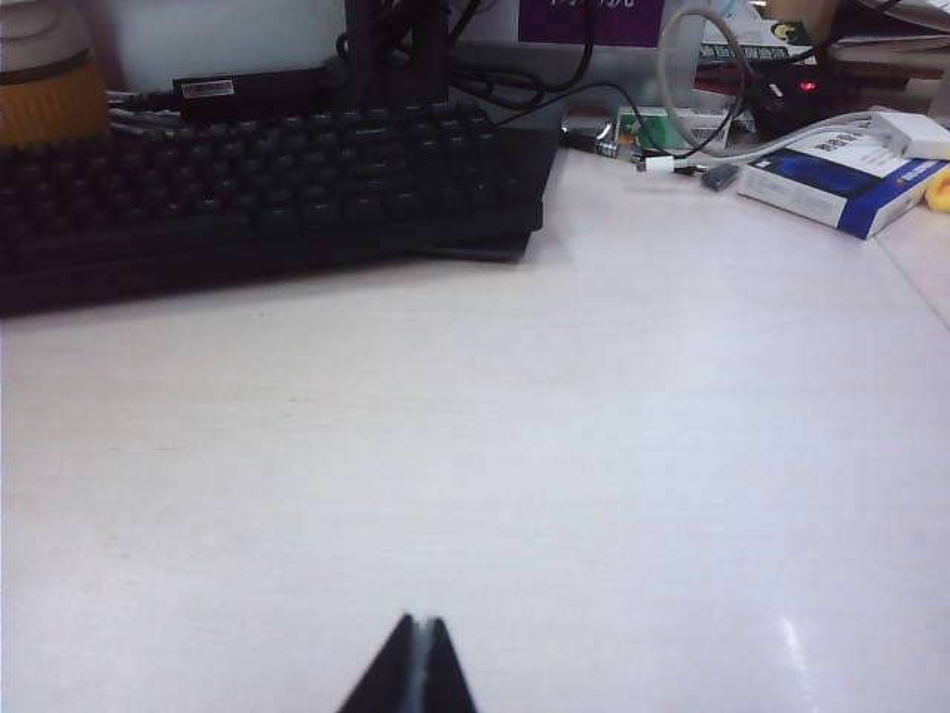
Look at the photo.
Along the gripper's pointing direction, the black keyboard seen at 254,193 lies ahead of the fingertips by 13 inches.
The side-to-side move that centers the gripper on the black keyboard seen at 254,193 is 5 inches to the left.
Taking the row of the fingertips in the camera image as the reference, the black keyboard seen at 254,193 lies above it.
